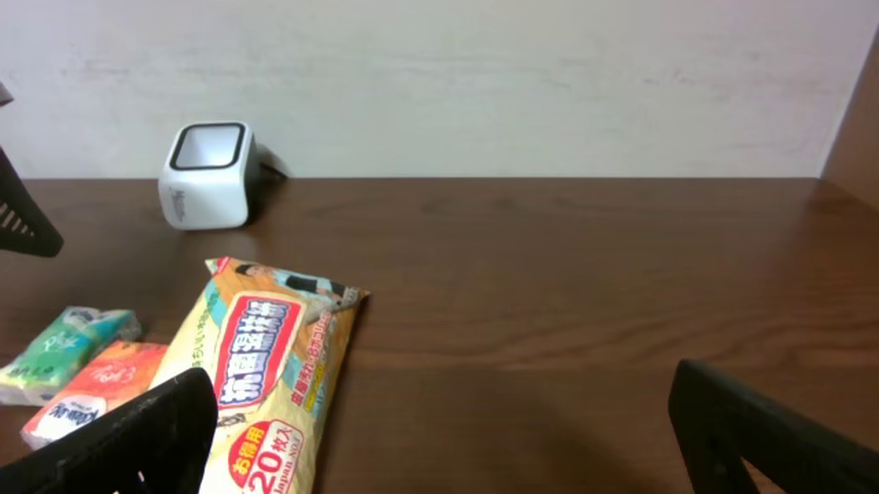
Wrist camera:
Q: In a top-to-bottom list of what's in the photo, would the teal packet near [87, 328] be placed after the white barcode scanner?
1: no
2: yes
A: 2
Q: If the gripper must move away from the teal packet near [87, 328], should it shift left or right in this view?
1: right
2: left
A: 1
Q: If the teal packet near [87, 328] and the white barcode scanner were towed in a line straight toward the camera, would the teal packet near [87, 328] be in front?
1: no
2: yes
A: 2
